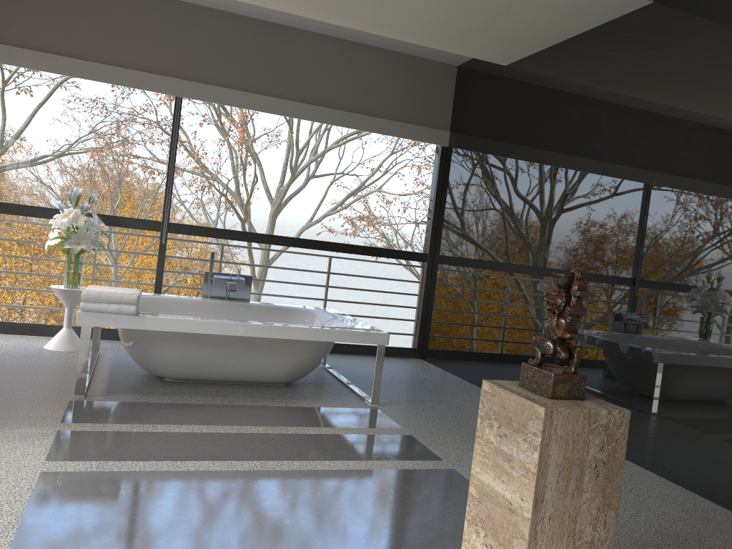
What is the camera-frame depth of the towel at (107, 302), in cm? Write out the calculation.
Edge pixels: (80, 297), (139, 302)
Physical span parallel to the image plane ≈ 35.8 cm
Span in pixels = sqrt((139 - 80)^2 + (302 - 297)^2) = 59 px
Focal length ≈ 630 px
Distance = focal length * physical span / span in pixels = 630 * 35.8 / 59 = 382.3 cm
